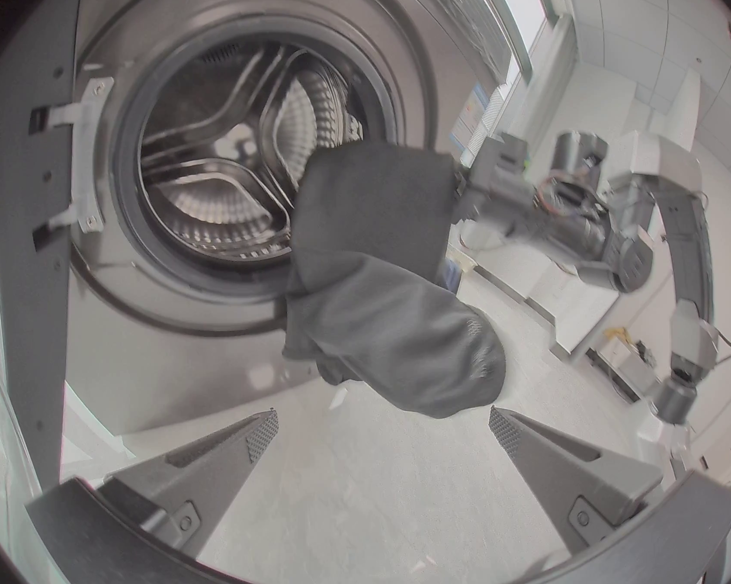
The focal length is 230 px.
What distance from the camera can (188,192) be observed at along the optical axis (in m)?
0.370

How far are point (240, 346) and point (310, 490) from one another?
0.303m

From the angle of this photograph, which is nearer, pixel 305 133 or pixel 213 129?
pixel 213 129

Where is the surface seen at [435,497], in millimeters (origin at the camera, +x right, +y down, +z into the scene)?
(153, 467, 376)

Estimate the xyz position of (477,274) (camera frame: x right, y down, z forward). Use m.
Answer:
(1.228, -0.201, 2.300)

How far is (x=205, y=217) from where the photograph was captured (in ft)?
1.383

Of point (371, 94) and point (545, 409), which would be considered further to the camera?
point (545, 409)

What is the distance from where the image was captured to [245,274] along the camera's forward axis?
11.76 inches

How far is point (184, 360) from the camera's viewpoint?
0.856 ft

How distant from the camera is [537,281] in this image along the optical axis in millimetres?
1913

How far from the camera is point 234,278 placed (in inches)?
10.74

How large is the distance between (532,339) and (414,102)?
1761 mm

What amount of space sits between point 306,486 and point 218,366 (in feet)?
0.910

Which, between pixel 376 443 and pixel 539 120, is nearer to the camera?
pixel 376 443

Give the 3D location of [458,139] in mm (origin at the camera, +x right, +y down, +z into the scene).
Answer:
(149, -253, 309)

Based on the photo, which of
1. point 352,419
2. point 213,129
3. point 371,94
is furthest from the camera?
point 352,419

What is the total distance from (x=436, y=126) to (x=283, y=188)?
372 millimetres

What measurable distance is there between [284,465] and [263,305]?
1.056ft

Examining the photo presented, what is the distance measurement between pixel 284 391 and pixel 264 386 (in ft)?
0.243

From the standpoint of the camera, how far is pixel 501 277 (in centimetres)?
217.2

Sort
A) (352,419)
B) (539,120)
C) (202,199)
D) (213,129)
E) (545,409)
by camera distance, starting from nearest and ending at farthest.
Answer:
(213,129), (202,199), (352,419), (545,409), (539,120)

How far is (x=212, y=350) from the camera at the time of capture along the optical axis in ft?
0.934

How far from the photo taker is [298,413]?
46.1 cm
